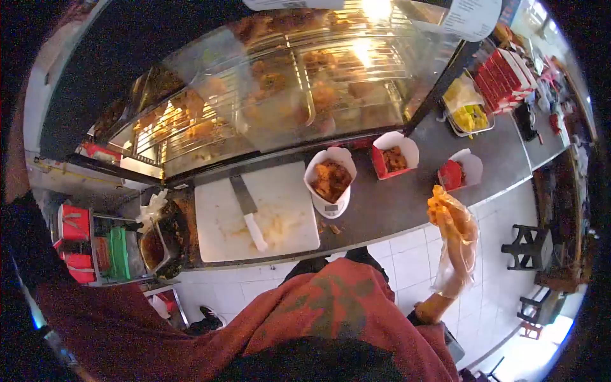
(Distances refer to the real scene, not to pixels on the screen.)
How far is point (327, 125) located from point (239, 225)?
0.43 meters

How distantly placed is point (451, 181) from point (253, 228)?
66.7 centimetres

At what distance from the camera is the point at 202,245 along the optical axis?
63.7 centimetres

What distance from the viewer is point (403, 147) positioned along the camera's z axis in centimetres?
50.7

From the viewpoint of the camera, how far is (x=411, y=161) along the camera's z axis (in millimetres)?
497

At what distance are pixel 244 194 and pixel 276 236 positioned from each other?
189 millimetres

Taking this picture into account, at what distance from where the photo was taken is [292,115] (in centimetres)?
51.8

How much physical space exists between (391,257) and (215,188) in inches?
47.73

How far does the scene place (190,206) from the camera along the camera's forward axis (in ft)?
2.20

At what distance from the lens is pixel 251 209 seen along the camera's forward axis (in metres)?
0.63

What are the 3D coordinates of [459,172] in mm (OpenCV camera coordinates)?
(491, -50, 476)

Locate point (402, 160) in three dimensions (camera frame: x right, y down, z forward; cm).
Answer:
(29.3, -8.4, 53.4)

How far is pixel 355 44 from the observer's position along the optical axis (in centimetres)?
48.4

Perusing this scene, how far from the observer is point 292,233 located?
59.8cm

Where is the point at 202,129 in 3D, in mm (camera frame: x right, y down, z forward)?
(-298, -169, 491)

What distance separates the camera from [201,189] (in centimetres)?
67.6
